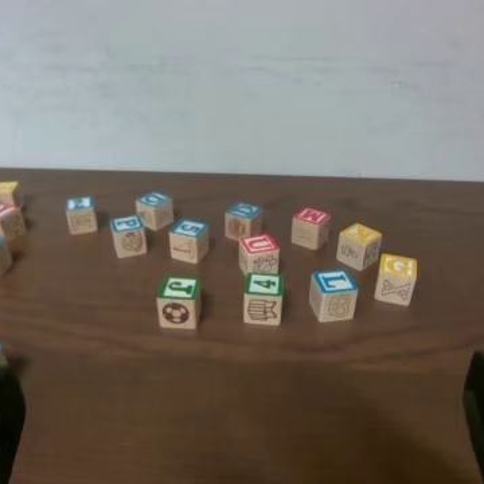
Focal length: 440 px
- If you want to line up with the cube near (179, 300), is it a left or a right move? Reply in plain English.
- Left!
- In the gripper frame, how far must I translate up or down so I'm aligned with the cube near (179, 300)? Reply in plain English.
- It's 112 mm down.
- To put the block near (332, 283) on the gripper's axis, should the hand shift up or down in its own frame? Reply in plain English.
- Move down.
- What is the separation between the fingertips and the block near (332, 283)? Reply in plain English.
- approx 273 mm
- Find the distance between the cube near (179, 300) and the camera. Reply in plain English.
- Roughly 339 mm.
